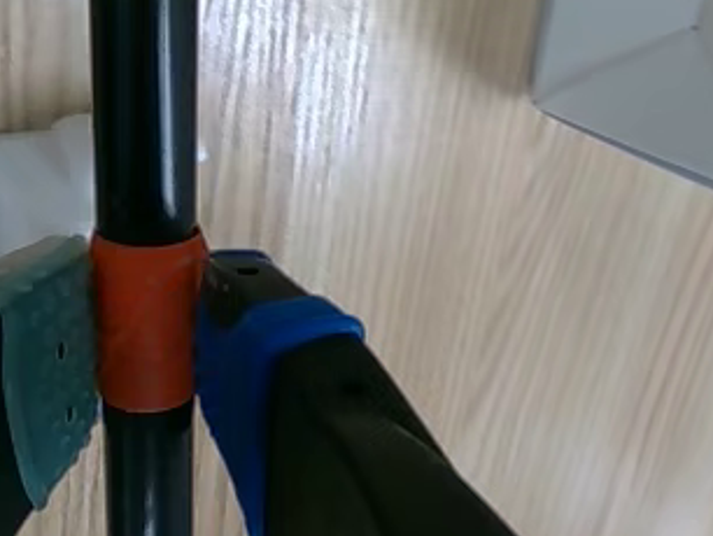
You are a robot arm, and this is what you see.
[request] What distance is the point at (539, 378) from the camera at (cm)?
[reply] 31.1 centimeters
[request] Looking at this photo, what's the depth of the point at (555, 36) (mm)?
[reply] 235 millimeters
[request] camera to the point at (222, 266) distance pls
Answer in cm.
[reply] 10.1 centimeters
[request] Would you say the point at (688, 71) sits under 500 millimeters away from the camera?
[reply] Yep
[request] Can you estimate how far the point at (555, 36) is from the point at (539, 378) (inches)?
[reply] 4.8 inches
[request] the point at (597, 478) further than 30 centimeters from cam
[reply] Yep
